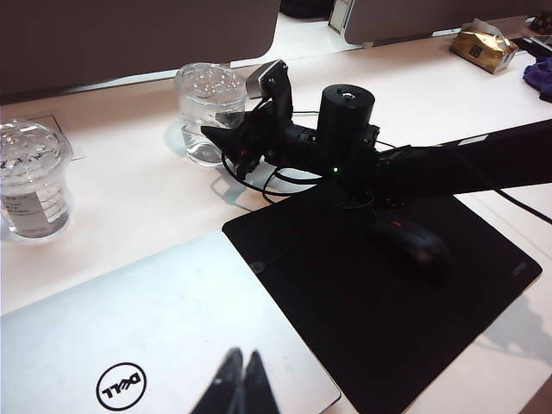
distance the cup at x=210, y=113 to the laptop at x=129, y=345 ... 281 mm
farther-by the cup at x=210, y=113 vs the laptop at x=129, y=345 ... 128 mm
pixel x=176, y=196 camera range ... 524 mm
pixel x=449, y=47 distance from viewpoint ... 1091 mm
